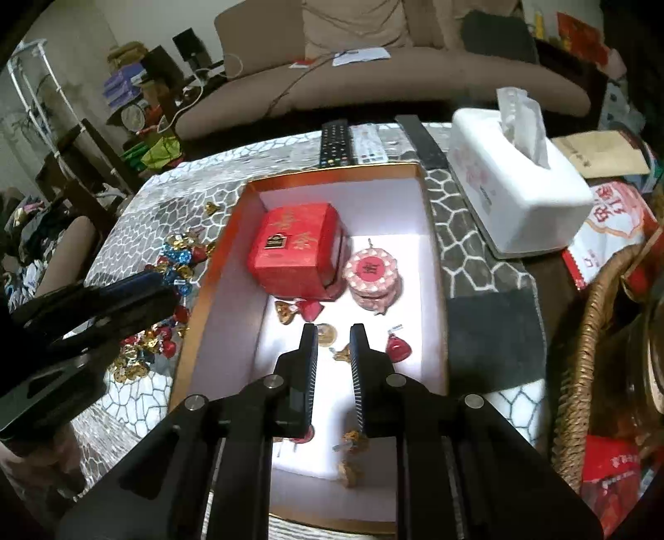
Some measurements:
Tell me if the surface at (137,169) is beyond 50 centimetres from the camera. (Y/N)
Y
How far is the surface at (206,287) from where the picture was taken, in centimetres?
~17.5 centimetres
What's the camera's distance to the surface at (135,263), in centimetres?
~37.6 centimetres
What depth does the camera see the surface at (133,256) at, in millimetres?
~390 millimetres
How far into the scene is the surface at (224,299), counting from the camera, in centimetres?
~19.5 centimetres
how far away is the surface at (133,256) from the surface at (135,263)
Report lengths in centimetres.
~2.6 centimetres
